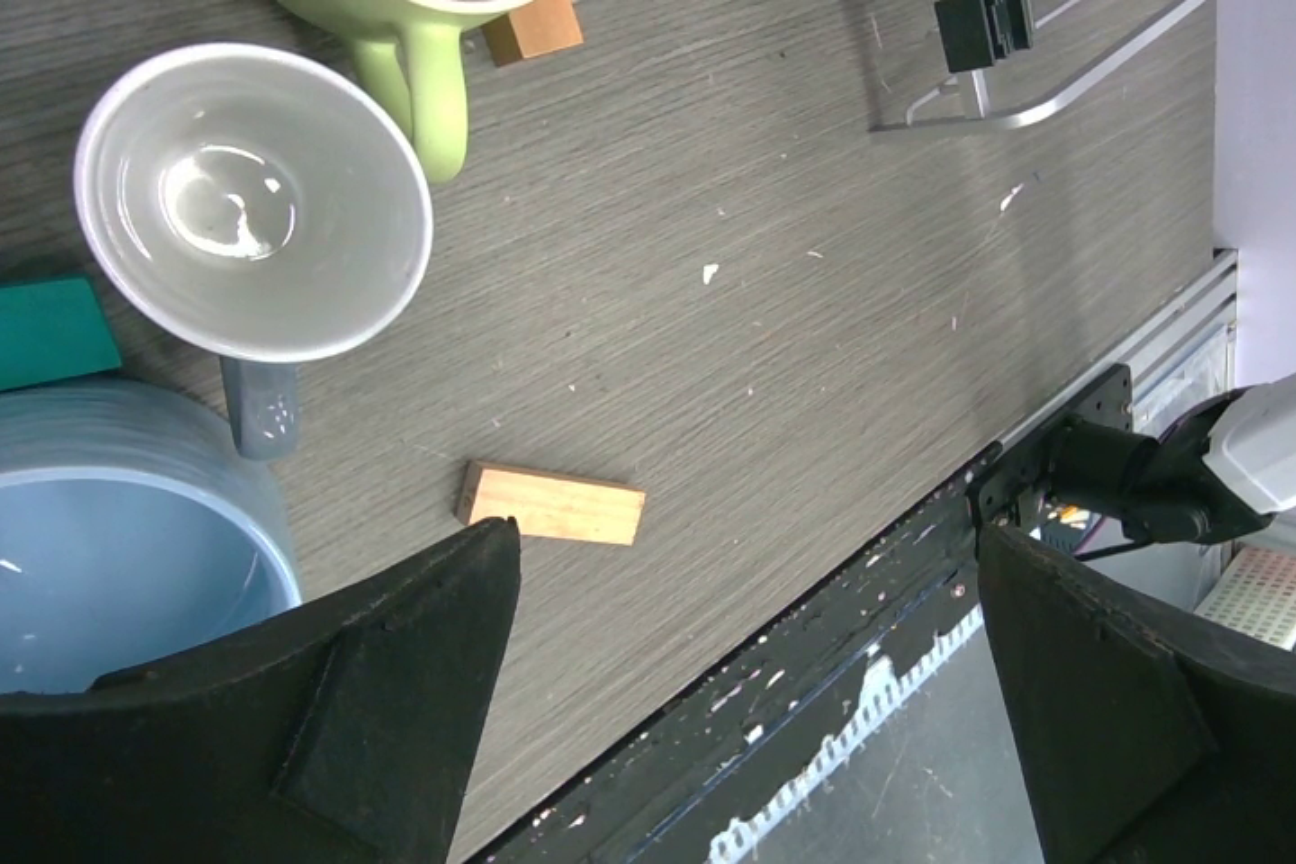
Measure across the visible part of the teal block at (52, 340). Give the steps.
Actual span ≈ 2.6 cm
Opposite edges: (42, 282), (60, 381)
Apparent span = √((60 − 42)² + (381 − 282)²) = 101 px
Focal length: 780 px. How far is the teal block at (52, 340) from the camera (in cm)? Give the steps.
Distance = focal length × actual span ÷ apparent span = 780 × 2.6 ÷ 101 = 20.1 cm
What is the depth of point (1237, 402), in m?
0.463
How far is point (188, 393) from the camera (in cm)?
24.2
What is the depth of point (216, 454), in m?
0.204
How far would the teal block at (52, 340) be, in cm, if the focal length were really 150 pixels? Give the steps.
Distance = focal length × actual span ÷ apparent span = 150 × 2.6 ÷ 101 = 3.9 cm
